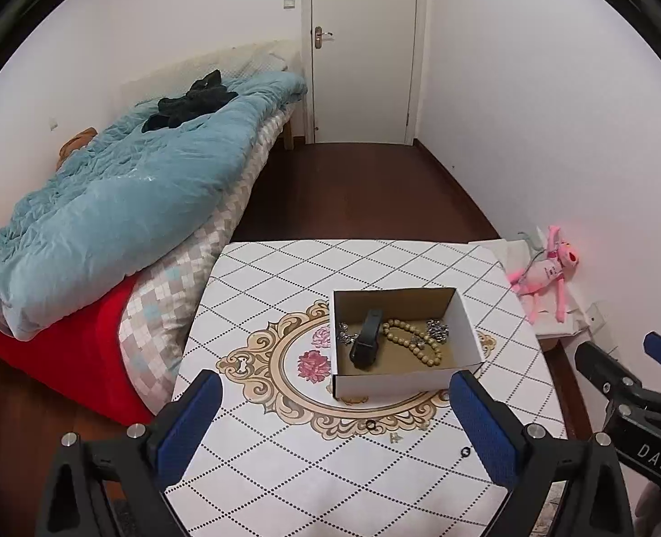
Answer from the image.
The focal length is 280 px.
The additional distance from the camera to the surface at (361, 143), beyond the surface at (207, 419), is two thousand one hundred twenty-two millimetres.
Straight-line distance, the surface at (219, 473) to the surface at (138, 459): two hundred seventy-six millimetres.
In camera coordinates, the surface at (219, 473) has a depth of two hundred thirty-eight millimetres.
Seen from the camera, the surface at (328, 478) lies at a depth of two hundred forty-one millimetres.
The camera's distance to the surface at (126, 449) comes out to fifty millimetres.
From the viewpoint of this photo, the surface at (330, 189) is one thousand five hundred seventy-five millimetres away.
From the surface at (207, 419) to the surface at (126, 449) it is forty-one millimetres.
